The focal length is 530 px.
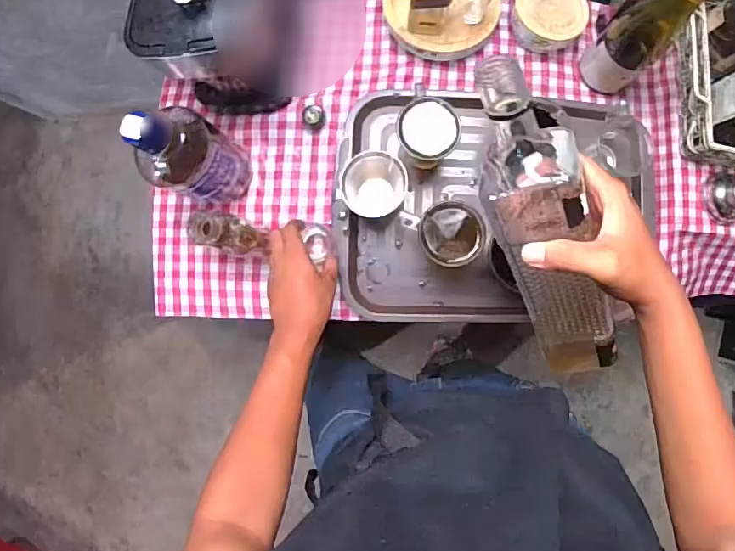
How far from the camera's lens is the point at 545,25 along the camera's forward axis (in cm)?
60.1

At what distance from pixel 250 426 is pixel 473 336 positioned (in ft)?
3.263

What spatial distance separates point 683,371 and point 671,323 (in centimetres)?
4.0

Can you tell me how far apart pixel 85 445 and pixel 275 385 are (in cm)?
133.6

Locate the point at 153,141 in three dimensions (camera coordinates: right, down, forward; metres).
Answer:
(-0.204, -0.124, 0.452)

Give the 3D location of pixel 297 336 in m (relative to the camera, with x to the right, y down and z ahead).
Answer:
(-0.073, 0.062, 0.539)

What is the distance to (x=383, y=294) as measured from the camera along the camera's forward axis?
27.02 inches

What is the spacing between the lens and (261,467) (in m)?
0.435

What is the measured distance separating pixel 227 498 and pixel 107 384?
1238mm

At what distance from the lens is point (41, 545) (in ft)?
4.900

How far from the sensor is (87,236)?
145.3 centimetres

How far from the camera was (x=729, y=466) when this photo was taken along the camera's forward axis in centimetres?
31.5

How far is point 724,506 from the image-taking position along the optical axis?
304mm

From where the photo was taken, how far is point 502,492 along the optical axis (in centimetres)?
30.4

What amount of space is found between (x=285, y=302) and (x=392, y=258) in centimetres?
18.4

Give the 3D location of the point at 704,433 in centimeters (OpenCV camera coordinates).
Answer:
(25.3, 12.2, 32.6)

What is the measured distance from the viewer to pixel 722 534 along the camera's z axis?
0.967 ft
